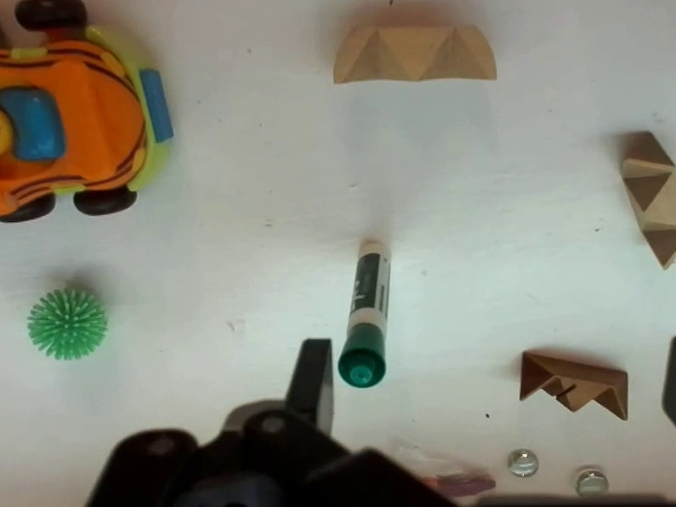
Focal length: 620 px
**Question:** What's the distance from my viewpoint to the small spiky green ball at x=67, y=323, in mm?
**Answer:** 339 millimetres

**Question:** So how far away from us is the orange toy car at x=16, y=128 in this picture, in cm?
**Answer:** 27.5 centimetres

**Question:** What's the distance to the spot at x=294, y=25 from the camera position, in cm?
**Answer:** 29.7 centimetres

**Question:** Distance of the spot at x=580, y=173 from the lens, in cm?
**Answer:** 30.8 centimetres

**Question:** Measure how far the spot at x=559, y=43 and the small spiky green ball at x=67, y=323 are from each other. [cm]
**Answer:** 28.4 centimetres

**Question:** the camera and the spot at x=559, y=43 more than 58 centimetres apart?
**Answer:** no

